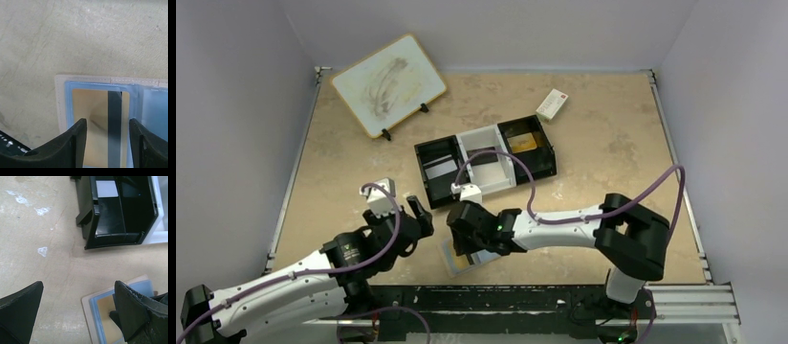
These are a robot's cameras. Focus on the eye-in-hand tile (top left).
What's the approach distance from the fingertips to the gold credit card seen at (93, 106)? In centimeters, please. 2.3 centimeters
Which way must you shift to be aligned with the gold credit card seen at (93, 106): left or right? left
